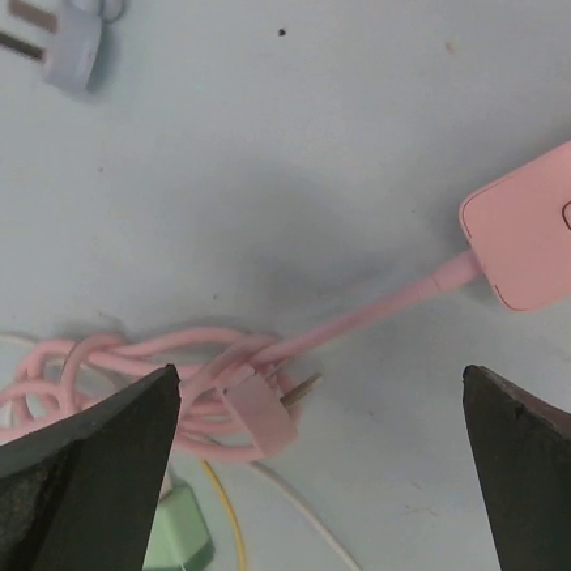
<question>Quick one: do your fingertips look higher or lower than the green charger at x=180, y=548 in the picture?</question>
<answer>higher</answer>
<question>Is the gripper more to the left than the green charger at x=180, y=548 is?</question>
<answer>no</answer>
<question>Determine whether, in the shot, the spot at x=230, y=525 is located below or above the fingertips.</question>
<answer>below</answer>
